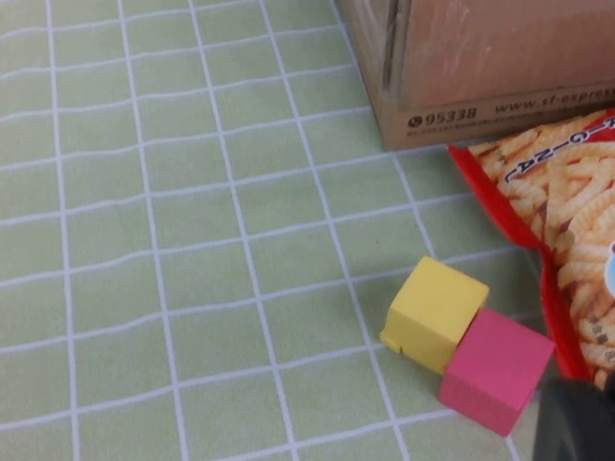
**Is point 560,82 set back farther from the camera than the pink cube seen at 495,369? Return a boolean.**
true

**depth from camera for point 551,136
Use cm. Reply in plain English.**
Close to 38 centimeters.

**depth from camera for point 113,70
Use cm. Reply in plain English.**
Approximately 49 centimeters.

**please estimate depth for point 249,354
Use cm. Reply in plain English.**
I'd estimate 37 centimeters.

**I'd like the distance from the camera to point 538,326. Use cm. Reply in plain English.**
Looks like 37 centimeters.

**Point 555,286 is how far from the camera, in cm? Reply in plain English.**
Roughly 35 centimeters.

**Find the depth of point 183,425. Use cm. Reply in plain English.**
Looks like 35 centimeters.

